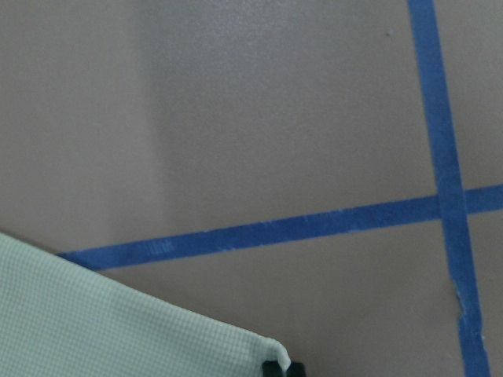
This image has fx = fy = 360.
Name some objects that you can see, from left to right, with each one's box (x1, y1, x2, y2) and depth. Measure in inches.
- blue tape: [59, 185, 503, 270], 5.8 in
- blue tape: [409, 0, 490, 377], 5.8 in

